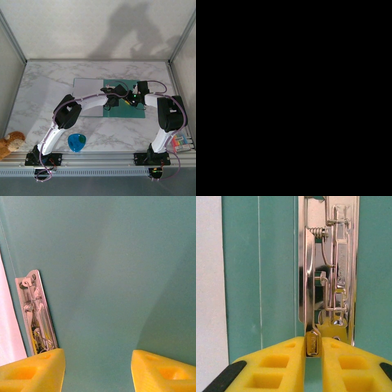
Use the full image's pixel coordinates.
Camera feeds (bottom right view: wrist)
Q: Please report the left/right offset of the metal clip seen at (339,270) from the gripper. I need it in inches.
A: right by 0.6
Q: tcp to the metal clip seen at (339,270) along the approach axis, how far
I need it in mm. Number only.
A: 17
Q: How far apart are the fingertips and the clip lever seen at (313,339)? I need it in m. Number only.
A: 0.007
